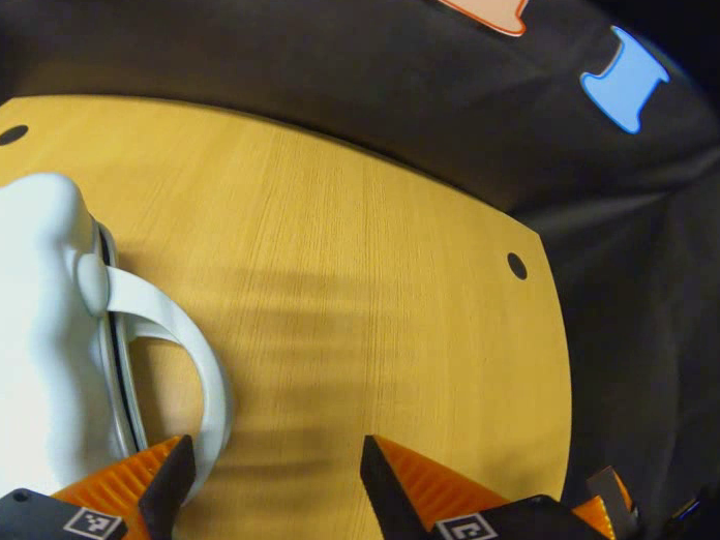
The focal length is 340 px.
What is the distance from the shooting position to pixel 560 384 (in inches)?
18.85

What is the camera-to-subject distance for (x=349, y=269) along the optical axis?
35.8cm

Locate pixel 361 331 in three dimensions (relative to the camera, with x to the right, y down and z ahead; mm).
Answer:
(3, 69, 327)

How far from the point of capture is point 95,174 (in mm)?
268

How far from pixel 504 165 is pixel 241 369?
0.519 m

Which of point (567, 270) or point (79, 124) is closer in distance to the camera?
point (79, 124)

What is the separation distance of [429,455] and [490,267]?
12.97 inches

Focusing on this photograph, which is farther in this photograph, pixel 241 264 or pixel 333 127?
pixel 333 127

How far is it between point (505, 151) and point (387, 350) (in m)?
0.400

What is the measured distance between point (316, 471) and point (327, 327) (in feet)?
0.502

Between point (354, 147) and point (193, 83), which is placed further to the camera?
point (354, 147)

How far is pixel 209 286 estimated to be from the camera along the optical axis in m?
0.274

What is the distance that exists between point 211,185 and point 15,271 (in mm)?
257

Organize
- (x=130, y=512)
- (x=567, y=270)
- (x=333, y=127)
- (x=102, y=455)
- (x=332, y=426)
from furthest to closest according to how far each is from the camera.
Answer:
(x=567, y=270) > (x=333, y=127) > (x=332, y=426) > (x=102, y=455) > (x=130, y=512)

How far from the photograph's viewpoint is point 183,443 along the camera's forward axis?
0.114 meters

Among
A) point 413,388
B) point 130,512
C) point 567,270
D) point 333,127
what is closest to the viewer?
point 130,512

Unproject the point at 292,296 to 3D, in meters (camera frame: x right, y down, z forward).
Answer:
(-0.064, 0.028, 0.309)

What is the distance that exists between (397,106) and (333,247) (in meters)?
0.257

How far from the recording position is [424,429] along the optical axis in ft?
1.005

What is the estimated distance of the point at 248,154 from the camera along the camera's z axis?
37.8 centimetres

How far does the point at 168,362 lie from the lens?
0.731 feet

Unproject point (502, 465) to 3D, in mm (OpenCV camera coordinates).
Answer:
(204, 269, 333)

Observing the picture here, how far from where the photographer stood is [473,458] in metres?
0.321
